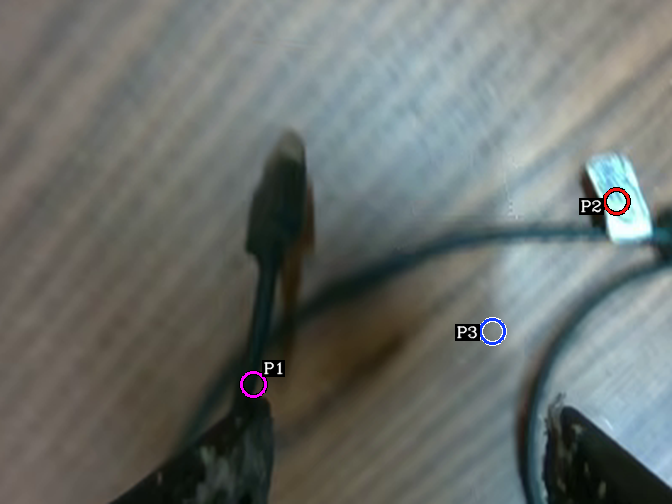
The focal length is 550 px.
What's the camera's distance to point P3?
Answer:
13.4 cm
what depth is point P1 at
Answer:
14.1 cm
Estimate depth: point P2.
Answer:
12.0 cm
